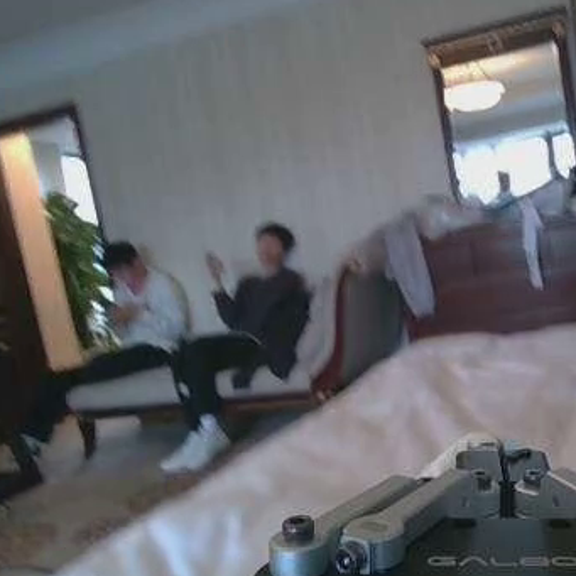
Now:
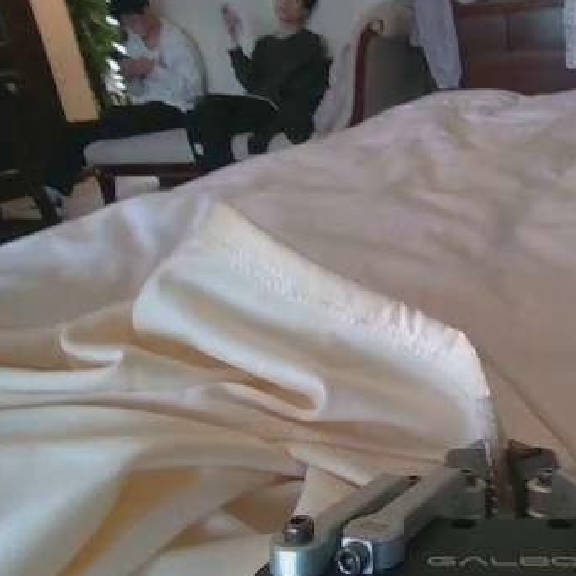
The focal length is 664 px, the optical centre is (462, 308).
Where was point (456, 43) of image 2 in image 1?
[427, 273]
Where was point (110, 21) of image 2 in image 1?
[97, 268]
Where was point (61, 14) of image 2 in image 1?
[52, 267]
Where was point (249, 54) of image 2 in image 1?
[232, 295]
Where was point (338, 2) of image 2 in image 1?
[315, 242]
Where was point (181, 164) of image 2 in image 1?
[165, 405]
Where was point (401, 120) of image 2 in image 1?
[394, 381]
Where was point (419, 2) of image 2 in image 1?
[391, 242]
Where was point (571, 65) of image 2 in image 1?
[536, 285]
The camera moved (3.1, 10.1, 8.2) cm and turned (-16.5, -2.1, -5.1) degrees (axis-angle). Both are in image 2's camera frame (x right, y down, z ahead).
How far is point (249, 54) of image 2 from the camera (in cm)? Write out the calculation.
Match in image 1: (232, 295)
Lens distortion: small
With the camera's turn undone = (232, 295) rotated by (16.5, 2.1, 5.1) degrees = (259, 78)
Disparity in y = 78 - 54 = 24 px
Pixels from centre = 78 - 308 = -230 px
Depth = (focal length × move down - pixels from centre × move ahead) / disparity = (664 × 10.1 - (-230) × 8.2) / 24 = (6706.4 - (-1886)) / 24 = 8592.4 / 24 = 358.0 cm
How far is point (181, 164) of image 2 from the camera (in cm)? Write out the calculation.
Match in image 1: (165, 405)
Lens distortion: small
With the camera's turn undone = (165, 405) rotated by (16.5, 2.1, 5.1) degrees = (194, 187)
Disparity in y = 187 - 164 = 23 px
Pixels from centre = 187 - 308 = -121 px
Depth = (focal length × move down - pixels from centre × move ahead) / disparity = (664 × 10.1 - (-121) × 8.2) / 23 = (6706.4 - (-992.2)) / 23 = 7698.6 / 23 = 334.7 cm
